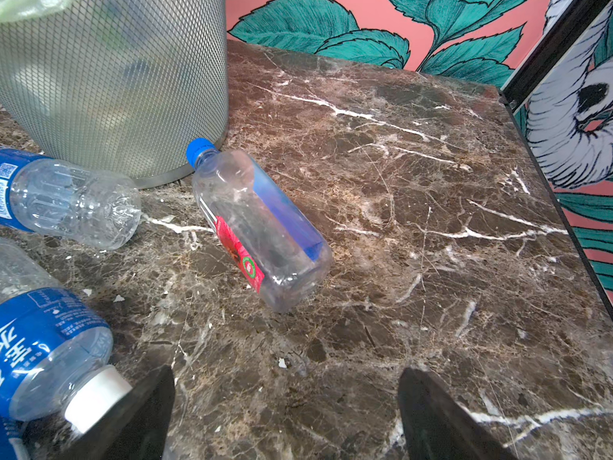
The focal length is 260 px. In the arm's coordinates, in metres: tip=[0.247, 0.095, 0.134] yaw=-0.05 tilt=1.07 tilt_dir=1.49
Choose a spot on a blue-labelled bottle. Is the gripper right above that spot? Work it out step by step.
Blue-labelled bottle: at (281, 252)
Spot straight below the gripper: (272, 405)
Error right in the picture ≈ 0.003 m
Error up in the picture ≈ 0.087 m
Picture right, in the arm's axes = (cos(yaw), sin(yaw)) = (cos(-0.05), sin(-0.05)) = (0.999, -0.050)
Picture up, in the arm's axes = (-sin(yaw), cos(yaw)) = (0.050, 0.999)
Move = error right * picture right + error up * picture up = 0.003 * (0.999, -0.050) + 0.087 * (0.050, 0.999) = (0.007, 0.087) m
Target = tip + move = (0.247, 0.095) + (0.007, 0.087) = (0.254, 0.182) m
Length of the move = sqrt(0.007^2 + 0.087^2) = 0.087 m
Lined up (within 0.02 m)? 0.087 >= 0.02, so no
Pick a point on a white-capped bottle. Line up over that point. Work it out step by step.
White-capped bottle: at (28, 343)
Spot straight below the gripper: (272, 405)
Error right in the picture ≈ -0.141 m
Error up in the picture ≈ 0.026 m
Picture right, in the arm's axes = (cos(yaw), sin(yaw)) = (cos(-0.05), sin(-0.05)) = (0.999, -0.050)
Picture up, in the arm's axes = (-sin(yaw), cos(yaw)) = (0.050, 0.999)
Move = error right * picture right + error up * picture up = -0.141 * (0.999, -0.050) + 0.026 * (0.050, 0.999) = (-0.140, 0.033) m
Target = tip + move = (0.247, 0.095) + (-0.140, 0.033) = (0.107, 0.128) m
Length of the move = sqrt((-0.140)^2 + 0.033^2) = 0.144 m
Lined up before moving (within 0.02 m)? 0.144 >= 0.02, so no
